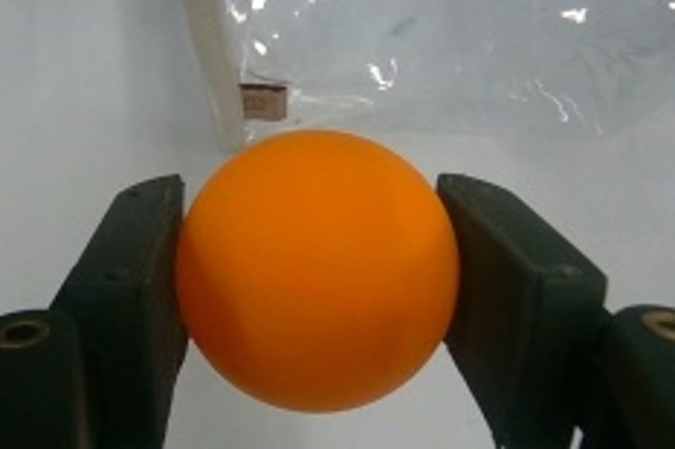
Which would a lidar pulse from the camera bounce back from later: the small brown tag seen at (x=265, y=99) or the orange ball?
The small brown tag
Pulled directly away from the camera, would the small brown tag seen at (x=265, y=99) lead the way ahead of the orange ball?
Yes
